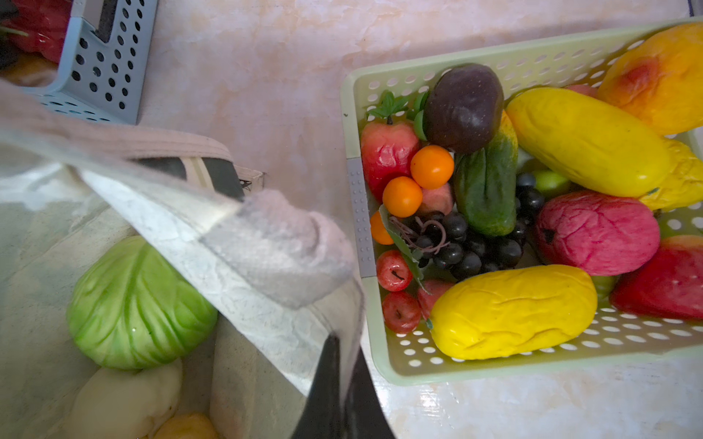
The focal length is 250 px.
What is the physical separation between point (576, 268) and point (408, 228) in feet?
0.399

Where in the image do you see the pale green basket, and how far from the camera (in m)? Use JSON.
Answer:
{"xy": [456, 367], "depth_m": 0.162}

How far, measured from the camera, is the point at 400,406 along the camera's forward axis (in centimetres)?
23.0

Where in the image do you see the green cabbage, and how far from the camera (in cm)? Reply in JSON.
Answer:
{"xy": [140, 304], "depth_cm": 14.9}

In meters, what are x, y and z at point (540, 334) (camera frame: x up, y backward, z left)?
(-0.075, -0.156, -0.127)

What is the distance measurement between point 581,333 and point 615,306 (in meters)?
0.060

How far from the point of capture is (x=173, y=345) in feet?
0.527

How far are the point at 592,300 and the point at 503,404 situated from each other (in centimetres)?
12.7

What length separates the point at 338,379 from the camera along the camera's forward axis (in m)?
0.070

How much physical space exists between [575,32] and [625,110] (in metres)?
0.157

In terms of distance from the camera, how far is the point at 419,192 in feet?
0.670

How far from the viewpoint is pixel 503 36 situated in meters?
0.278

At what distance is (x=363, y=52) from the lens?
0.926ft

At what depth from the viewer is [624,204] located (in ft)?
0.582

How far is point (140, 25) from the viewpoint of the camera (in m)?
0.273

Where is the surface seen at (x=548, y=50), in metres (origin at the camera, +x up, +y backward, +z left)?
(0.115, -0.189, -0.160)

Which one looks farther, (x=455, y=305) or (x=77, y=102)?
(x=77, y=102)

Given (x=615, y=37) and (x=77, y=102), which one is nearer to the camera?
(x=615, y=37)

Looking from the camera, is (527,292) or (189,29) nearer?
(527,292)
